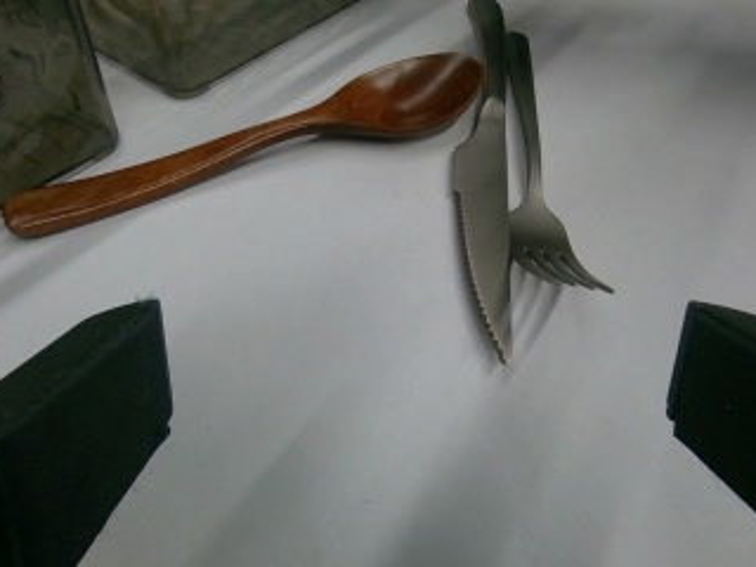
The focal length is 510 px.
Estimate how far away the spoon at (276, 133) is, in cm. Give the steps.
Real size ≈ 17.8 cm
Endpoints: (3, 206), (481, 80)
Size in pixels = √((481 - 3)² + (206 - 80)²) = 494 px
Depth = focal length · real size / size in pixels = 510 · 17.8 / 494 = 18.4 cm
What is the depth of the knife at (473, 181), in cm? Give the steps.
Real size ≈ 2.0 cm
Endpoints: (454, 182), (506, 181)
Size in pixels = √((506 - 454)² + (182 - 181)²) = 52 px
Depth = focal length · real size / size in pixels = 510 · 2.0 / 52 = 19.6 cm
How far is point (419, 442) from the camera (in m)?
0.138
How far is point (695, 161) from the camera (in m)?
0.226
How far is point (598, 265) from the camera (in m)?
0.183
